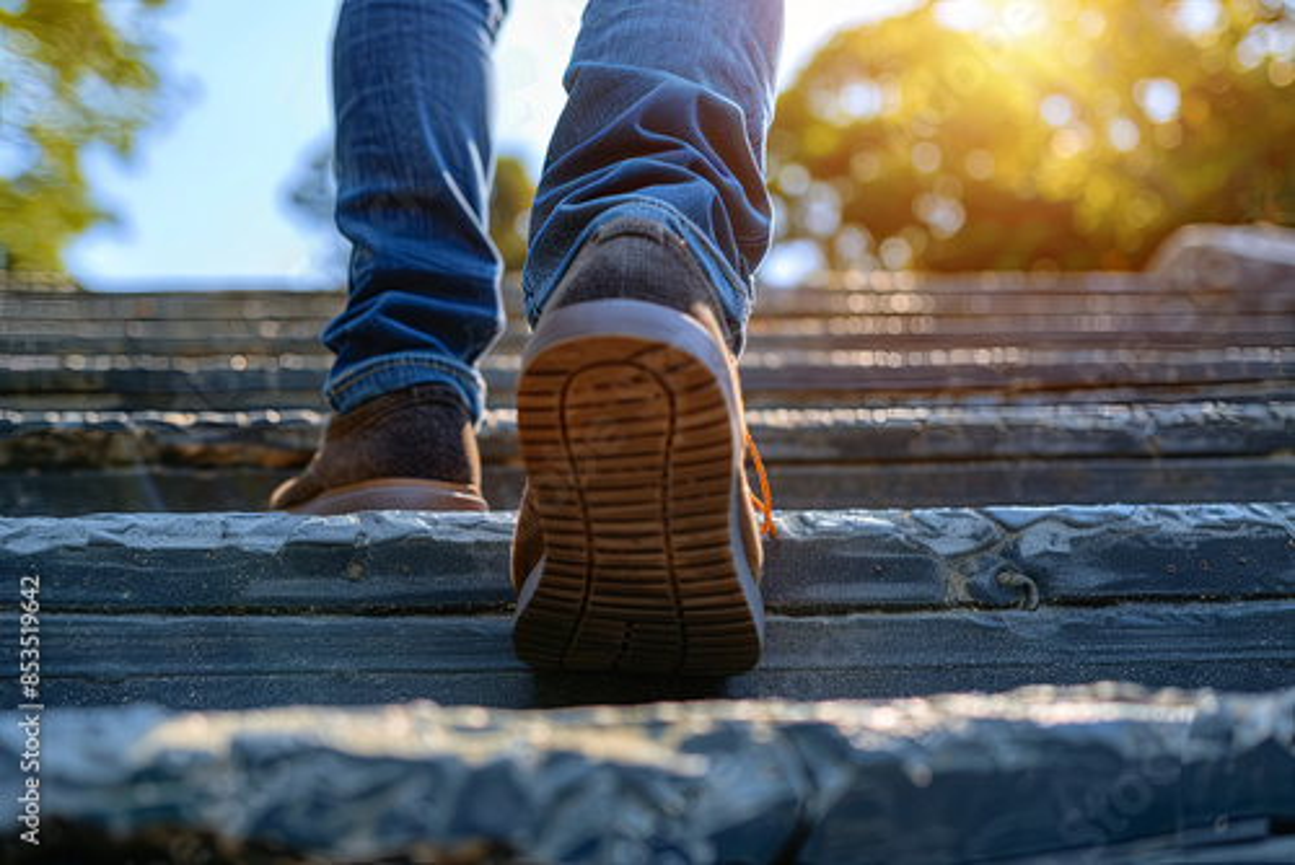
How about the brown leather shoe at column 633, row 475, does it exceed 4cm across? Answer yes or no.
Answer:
yes
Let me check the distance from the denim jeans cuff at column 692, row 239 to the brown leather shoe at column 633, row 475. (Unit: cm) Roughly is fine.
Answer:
14cm
